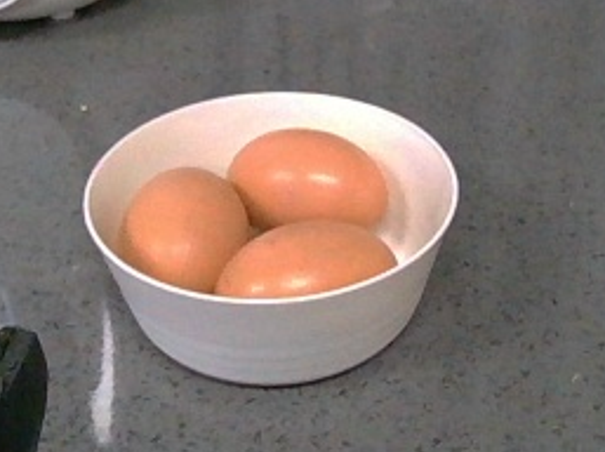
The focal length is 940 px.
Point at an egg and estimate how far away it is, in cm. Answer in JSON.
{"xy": [300, 260], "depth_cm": 27.4}
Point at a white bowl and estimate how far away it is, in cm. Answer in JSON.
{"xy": [300, 337], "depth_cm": 26.5}
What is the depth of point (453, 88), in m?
0.46
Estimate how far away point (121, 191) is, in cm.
31.1
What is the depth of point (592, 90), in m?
0.45
